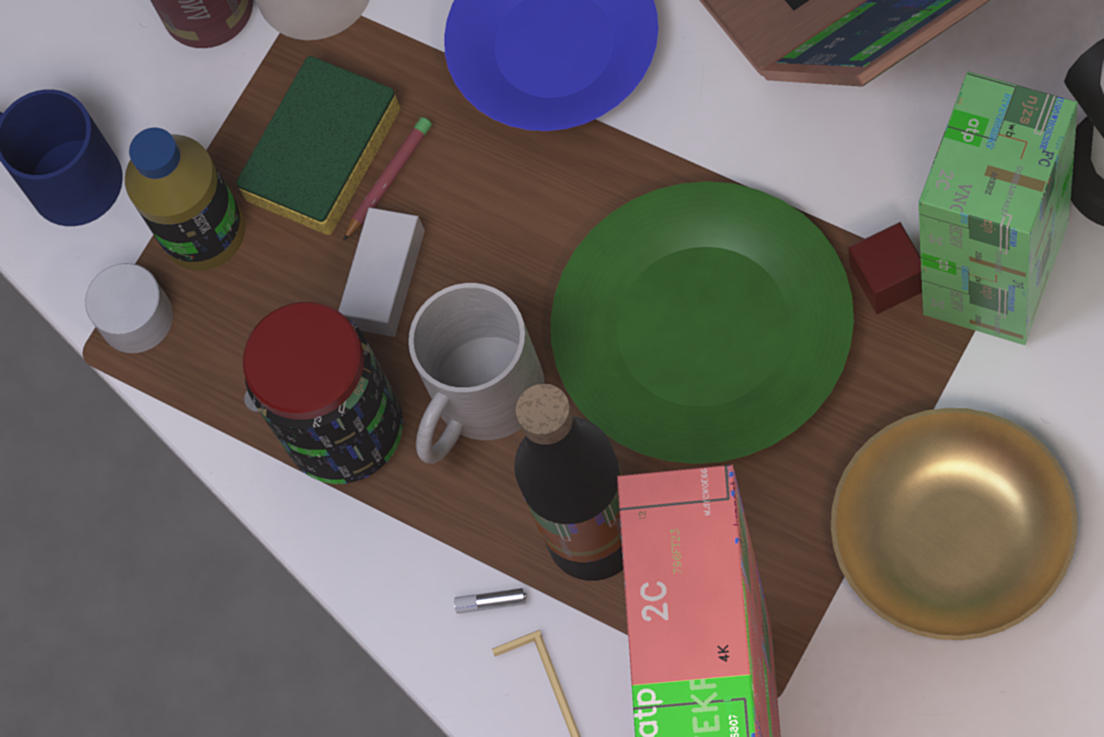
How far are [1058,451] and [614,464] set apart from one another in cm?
30.1

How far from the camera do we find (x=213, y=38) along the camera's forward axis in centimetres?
194.6

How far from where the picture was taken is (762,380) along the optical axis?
181.4cm

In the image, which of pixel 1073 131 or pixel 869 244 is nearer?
pixel 1073 131

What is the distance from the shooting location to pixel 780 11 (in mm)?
1899

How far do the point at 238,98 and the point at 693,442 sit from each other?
1.344 ft

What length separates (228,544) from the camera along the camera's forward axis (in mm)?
2783

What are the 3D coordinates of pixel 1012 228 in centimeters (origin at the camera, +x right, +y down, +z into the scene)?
(26.6, -8.1, 164.3)

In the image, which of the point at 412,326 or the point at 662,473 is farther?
the point at 412,326

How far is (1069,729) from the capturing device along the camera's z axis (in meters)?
1.711

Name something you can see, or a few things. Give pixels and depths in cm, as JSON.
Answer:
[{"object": "bottle", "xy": [183, 199], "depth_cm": 181.4}, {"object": "box", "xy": [382, 271], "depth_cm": 185.5}]

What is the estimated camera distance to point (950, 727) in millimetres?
1722

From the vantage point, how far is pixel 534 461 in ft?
5.355

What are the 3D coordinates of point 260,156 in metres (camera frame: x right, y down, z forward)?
(-0.195, -0.141, 1.895)

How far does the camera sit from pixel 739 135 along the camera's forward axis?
6.179 ft

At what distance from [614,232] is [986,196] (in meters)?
0.294

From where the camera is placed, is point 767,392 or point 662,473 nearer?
point 662,473

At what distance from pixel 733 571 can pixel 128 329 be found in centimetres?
55.8
